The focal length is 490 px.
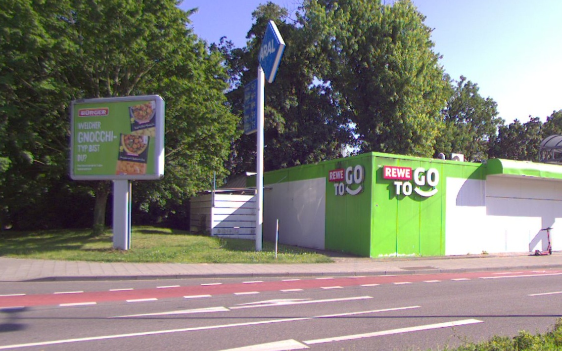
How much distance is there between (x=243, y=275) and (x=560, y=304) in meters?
7.97

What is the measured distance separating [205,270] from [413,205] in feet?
28.7

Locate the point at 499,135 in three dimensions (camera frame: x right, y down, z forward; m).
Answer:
(25.74, -4.68, 54.82)

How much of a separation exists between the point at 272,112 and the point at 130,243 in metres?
17.7

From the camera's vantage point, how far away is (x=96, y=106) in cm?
1920

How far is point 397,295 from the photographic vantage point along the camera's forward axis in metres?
9.12

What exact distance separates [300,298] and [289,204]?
49.4 ft

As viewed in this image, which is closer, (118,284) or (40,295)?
(40,295)

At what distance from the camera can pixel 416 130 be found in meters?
35.3

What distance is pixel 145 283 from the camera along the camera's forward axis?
12.0 meters

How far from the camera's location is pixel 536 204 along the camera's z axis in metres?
21.6

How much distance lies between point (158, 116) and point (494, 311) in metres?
13.9

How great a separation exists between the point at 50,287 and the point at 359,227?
10.4 meters

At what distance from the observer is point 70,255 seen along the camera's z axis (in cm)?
1694

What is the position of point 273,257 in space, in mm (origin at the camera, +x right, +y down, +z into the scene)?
(-231, 2622, 16236)

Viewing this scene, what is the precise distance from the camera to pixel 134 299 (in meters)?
9.39

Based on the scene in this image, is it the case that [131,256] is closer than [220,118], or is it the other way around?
[131,256]

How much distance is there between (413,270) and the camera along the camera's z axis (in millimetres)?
14419

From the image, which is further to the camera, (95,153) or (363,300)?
(95,153)

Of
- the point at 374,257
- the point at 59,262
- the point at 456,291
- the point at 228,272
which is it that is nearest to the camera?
the point at 456,291

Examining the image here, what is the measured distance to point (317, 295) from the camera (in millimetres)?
9255

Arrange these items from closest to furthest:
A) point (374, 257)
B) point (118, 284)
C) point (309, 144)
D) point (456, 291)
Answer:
point (456, 291) < point (118, 284) < point (374, 257) < point (309, 144)

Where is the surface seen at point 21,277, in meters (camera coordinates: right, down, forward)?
(-6.64, 2.58, 13.68)
